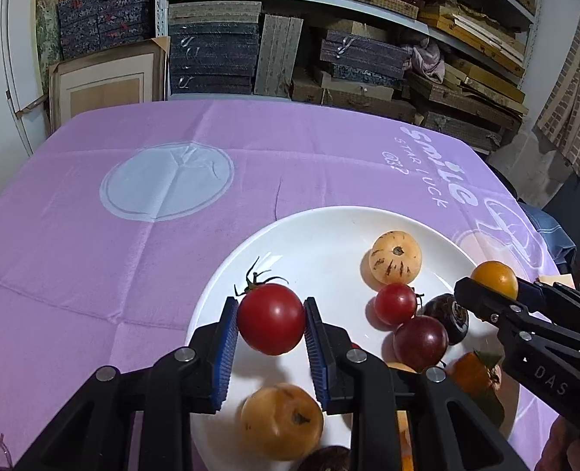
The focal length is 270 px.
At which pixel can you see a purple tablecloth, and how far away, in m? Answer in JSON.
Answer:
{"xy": [140, 254], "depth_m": 0.208}

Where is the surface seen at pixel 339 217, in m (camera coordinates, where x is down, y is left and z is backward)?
(-0.015, -0.041, -0.221)

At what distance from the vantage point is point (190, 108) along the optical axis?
42.4 cm

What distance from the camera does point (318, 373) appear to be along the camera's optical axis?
0.247 ft

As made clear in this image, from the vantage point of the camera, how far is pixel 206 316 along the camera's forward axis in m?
0.147

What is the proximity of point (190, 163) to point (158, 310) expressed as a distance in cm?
19.6

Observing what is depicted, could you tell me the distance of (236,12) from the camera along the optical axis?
793mm

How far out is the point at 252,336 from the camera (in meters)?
0.101

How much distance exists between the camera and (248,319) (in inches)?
3.98

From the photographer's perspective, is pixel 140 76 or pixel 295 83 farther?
pixel 295 83

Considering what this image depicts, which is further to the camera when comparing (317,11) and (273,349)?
(317,11)

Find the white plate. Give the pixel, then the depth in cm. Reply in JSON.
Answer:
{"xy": [313, 241], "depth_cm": 21.2}

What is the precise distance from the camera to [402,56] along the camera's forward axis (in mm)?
960

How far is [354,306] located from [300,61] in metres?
1.261

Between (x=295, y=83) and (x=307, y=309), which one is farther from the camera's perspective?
(x=295, y=83)

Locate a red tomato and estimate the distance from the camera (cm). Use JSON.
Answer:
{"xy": [271, 318], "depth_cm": 9.9}

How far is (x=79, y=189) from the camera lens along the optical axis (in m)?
0.250

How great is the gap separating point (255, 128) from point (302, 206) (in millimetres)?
185

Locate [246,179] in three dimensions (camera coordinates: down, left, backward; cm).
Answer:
(-6.4, 4.9, -29.7)

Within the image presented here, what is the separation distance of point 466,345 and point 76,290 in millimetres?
340
